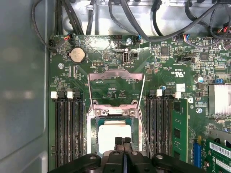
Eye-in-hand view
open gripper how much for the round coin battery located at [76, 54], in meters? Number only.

0.024

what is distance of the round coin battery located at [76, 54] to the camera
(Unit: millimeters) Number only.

193

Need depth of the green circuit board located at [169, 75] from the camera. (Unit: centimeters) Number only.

20.3

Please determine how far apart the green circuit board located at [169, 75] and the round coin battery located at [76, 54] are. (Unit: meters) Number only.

0.133

